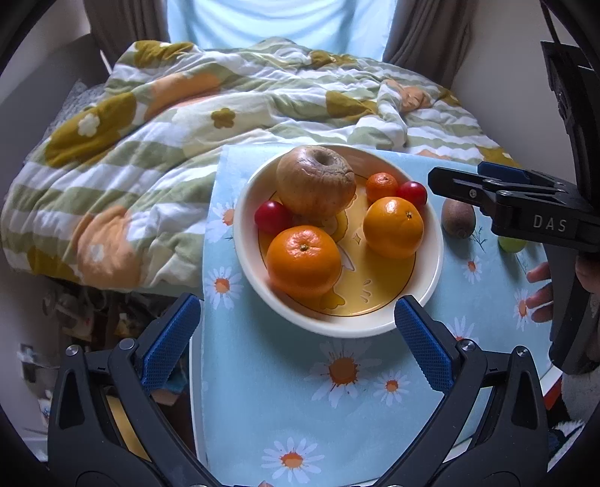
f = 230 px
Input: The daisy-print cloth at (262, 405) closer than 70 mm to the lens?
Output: No.
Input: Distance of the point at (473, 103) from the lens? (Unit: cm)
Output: Estimated at 85.3 cm.
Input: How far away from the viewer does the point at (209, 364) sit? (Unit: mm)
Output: 159 mm or so.
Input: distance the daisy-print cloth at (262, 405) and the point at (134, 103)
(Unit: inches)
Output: About 29.3 in, straight-line.
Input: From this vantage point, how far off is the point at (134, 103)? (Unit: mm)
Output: 466 mm or so.
